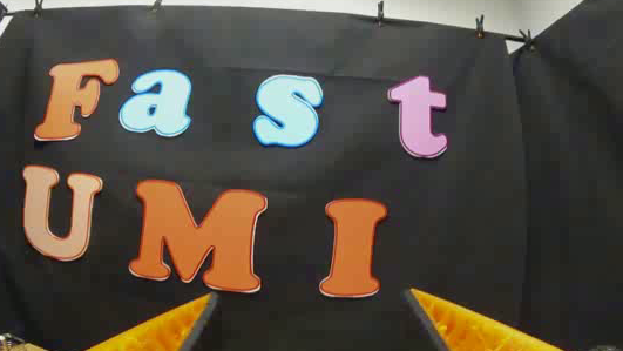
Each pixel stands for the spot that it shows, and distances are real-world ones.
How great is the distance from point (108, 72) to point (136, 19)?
0.688ft

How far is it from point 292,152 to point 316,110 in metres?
0.128

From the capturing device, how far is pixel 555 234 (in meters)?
0.819

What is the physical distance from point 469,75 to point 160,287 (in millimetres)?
1042

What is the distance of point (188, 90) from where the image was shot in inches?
35.49

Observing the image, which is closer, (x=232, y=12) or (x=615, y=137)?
(x=615, y=137)

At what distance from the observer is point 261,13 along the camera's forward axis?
0.949m

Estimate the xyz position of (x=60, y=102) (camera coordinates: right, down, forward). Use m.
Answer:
(-0.724, -0.214, 0.884)

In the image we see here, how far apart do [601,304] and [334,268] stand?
663 millimetres

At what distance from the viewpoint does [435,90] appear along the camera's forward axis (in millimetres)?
930

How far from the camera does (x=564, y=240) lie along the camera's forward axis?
0.788 meters

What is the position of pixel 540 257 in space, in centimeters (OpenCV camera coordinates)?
(60.8, 26.8, 85.2)

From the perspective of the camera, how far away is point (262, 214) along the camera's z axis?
86.6 cm

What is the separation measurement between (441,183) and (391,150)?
0.530 ft

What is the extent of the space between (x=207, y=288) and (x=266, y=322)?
0.171 m

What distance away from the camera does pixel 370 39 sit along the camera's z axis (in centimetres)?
94.3

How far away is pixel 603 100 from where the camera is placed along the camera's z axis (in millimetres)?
704

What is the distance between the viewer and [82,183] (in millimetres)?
856

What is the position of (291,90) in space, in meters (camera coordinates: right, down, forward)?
(-0.049, -0.235, 0.898)
